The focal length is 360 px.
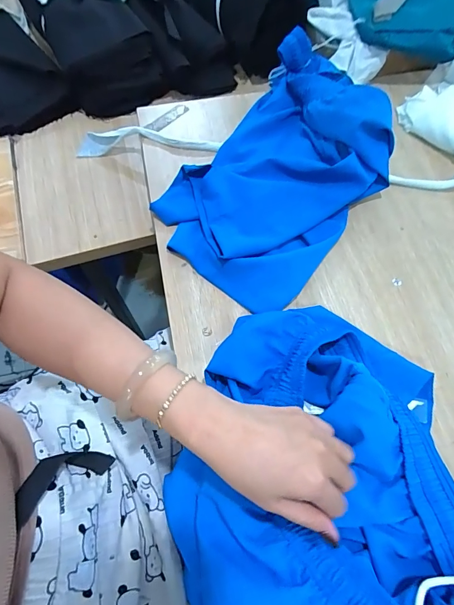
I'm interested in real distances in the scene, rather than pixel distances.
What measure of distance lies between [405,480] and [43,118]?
0.760 metres

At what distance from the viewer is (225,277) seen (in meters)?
0.461

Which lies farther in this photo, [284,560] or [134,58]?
[134,58]

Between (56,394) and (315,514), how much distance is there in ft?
0.956

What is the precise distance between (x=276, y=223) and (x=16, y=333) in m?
0.329

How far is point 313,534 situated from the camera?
0.321m

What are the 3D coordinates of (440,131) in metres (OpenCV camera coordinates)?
(0.329, -0.263, 0.550)

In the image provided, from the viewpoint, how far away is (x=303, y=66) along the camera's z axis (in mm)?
584

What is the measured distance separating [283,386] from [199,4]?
0.784 metres

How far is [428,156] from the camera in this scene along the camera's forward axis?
1.848 feet

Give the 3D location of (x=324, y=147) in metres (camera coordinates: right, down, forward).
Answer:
(0.142, -0.224, 0.521)

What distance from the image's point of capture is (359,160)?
1.591 feet

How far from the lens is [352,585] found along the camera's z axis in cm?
29.4

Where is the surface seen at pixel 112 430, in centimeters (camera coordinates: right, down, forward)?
(-13.1, 14.7, 41.3)

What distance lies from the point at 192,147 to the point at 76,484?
0.485 m

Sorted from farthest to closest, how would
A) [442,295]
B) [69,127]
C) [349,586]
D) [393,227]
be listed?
[69,127] > [393,227] > [442,295] > [349,586]

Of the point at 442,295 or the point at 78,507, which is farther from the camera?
the point at 442,295

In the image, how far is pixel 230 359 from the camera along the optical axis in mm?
395

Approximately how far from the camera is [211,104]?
63.3 cm

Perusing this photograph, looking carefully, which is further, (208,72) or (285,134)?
(208,72)

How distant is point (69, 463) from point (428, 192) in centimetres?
58.8

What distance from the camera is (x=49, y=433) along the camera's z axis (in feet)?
1.183

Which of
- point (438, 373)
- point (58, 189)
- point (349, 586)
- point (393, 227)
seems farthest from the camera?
point (58, 189)
